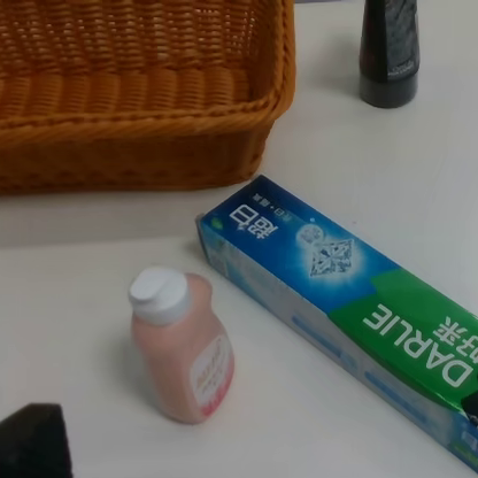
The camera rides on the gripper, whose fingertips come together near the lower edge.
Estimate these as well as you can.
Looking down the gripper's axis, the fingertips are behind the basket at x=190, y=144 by 34.5 cm.
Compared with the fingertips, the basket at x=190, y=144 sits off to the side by 9.7 cm to the left.
